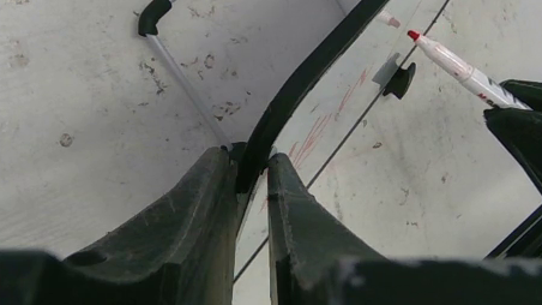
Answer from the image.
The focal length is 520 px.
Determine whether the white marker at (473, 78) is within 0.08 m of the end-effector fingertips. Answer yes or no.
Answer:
no
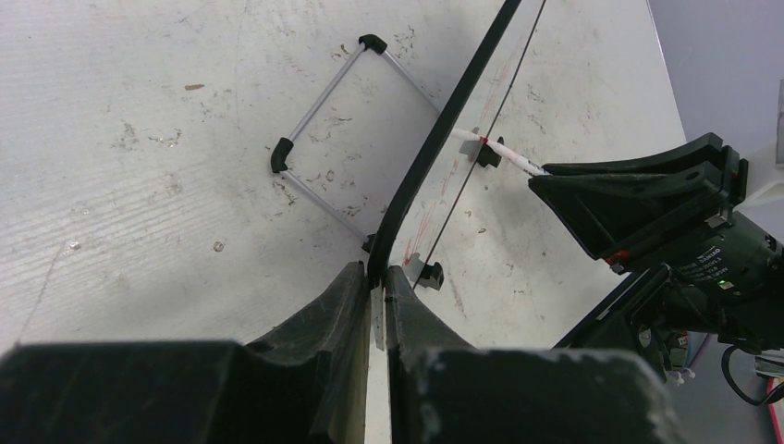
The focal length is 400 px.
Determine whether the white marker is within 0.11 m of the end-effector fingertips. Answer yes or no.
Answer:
no
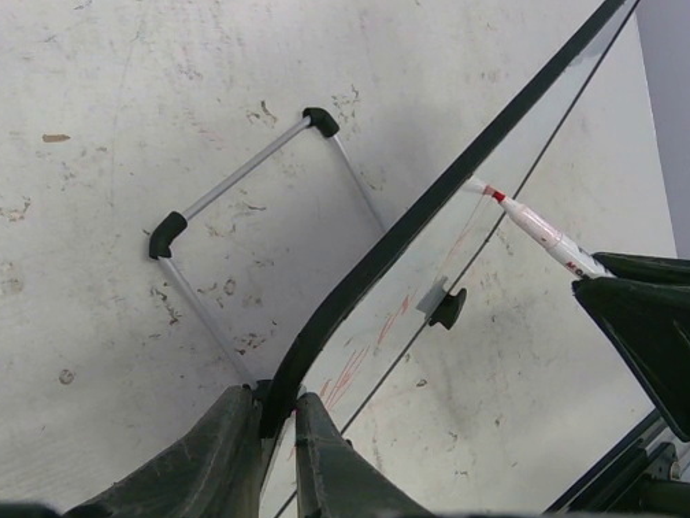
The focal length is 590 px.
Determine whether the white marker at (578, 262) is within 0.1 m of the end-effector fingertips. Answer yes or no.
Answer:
no
